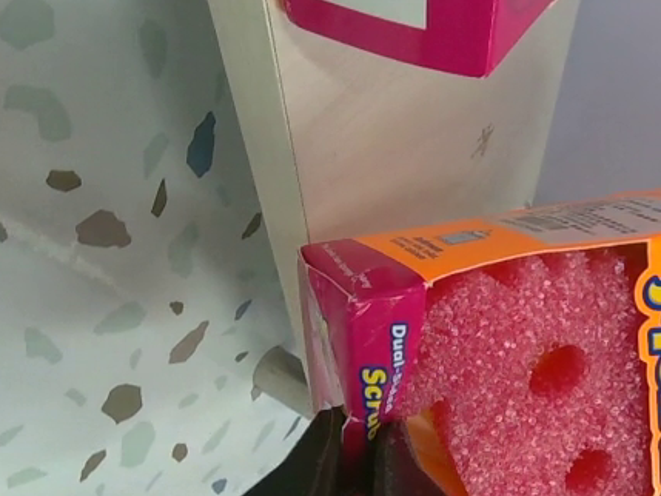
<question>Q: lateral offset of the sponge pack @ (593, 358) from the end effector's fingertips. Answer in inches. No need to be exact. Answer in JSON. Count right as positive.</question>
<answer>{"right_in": 2}</answer>
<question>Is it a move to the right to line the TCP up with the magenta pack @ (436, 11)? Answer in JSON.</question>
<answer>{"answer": true}</answer>
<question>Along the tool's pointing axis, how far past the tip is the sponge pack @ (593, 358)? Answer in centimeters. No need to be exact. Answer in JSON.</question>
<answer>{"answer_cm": 1}</answer>
